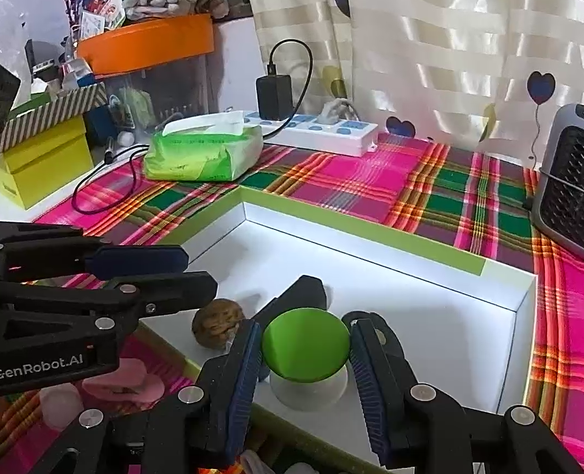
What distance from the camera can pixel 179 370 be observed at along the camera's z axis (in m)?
0.174

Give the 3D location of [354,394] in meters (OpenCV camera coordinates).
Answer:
(0.033, 0.084, 0.165)

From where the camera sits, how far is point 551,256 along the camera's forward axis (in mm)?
235

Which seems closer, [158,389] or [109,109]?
[158,389]

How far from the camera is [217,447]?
66mm

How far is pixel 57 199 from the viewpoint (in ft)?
1.316

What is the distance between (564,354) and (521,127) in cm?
32.9

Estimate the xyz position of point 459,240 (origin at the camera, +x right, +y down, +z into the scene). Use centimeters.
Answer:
(14.5, 0.2, 26.8)

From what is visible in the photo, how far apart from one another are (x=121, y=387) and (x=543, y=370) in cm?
24.6

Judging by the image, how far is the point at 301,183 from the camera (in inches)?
14.32

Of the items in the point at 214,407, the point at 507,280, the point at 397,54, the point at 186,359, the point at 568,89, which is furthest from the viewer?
the point at 397,54

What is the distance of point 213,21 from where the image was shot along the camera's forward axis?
0.543 metres

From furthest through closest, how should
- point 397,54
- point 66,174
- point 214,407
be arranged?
point 66,174
point 397,54
point 214,407

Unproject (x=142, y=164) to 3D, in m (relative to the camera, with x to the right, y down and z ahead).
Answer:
(-0.218, -0.106, 0.451)

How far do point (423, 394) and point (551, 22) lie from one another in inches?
17.13

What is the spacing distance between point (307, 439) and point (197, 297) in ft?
0.272

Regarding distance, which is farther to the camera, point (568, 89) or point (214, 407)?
point (568, 89)

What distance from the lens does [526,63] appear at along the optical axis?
29.8cm

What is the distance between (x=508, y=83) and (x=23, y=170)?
67.0cm

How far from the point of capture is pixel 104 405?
16.0 cm

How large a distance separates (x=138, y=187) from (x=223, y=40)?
369 mm

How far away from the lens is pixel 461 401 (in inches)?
5.91

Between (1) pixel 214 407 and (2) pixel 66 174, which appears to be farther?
(2) pixel 66 174
